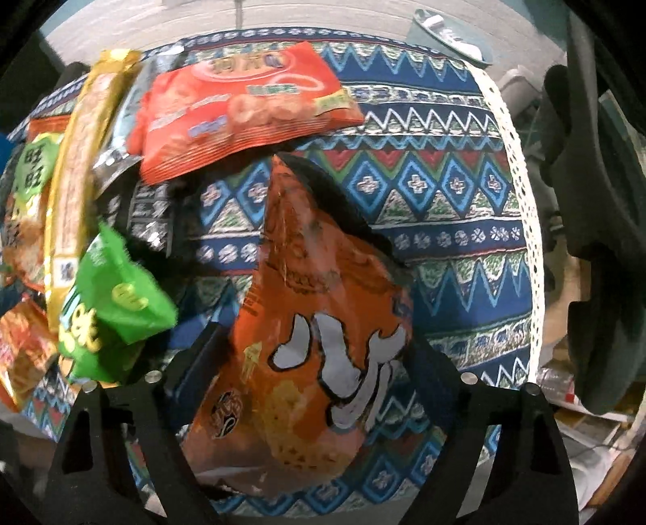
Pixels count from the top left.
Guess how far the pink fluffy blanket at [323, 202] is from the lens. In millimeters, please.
No pink fluffy blanket in this image
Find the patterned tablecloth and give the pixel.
[424, 189]
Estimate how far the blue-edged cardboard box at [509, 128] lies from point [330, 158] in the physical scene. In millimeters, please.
No blue-edged cardboard box in view
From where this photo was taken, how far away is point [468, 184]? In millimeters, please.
155 millimetres
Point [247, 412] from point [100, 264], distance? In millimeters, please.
105 millimetres
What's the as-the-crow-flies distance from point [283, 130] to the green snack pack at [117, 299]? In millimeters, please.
135 millimetres
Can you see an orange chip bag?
Yes
